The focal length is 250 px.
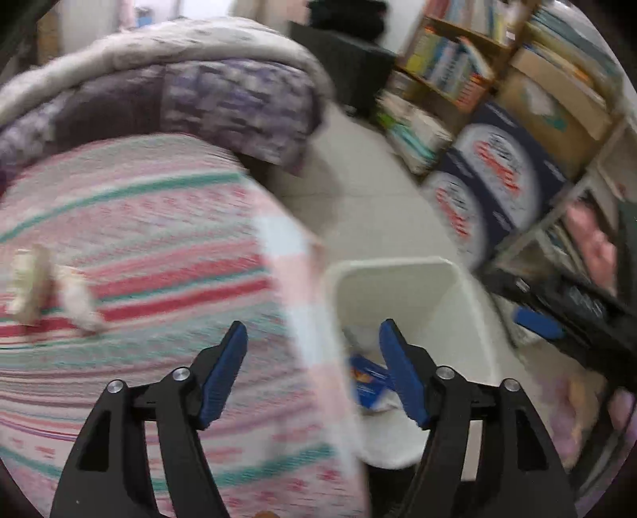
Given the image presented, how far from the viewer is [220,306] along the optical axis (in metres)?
0.20

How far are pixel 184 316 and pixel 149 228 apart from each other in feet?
0.35

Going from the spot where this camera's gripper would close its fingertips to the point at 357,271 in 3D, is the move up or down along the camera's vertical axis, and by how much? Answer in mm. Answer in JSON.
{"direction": "up", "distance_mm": 26}

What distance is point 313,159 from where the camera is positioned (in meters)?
0.79

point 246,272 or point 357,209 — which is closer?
point 246,272

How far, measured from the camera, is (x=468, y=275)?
70.8 cm

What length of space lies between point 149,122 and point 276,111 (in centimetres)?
23.2

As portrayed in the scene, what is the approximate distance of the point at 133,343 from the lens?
16.4 centimetres

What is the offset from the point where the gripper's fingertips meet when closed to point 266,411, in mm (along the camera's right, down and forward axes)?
(-38, 84, 41)

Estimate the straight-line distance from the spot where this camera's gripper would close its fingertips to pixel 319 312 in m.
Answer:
0.10

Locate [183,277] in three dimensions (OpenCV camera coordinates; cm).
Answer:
(-12.3, 1.3, 20.8)

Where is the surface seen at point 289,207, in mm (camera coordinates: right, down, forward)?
(-66, -154, 649)

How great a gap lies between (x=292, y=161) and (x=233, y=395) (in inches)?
16.74

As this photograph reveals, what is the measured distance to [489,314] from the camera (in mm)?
651

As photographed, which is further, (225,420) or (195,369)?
(225,420)

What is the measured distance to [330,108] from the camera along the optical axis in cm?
108.3

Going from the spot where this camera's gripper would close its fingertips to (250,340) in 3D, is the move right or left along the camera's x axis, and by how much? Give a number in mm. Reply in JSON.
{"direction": "left", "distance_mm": 54}

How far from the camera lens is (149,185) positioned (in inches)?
9.52

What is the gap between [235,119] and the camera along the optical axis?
1.190ft

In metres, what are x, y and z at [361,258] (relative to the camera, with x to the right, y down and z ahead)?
(0.123, -0.014, 0.625)

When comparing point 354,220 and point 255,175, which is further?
point 354,220

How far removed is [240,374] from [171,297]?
0.09 m

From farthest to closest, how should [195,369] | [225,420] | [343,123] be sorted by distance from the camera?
1. [343,123]
2. [225,420]
3. [195,369]

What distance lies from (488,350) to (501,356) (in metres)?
0.53

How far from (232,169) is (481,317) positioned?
1.295ft

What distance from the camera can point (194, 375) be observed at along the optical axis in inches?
2.71

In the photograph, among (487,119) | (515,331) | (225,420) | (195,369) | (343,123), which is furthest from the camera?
(343,123)
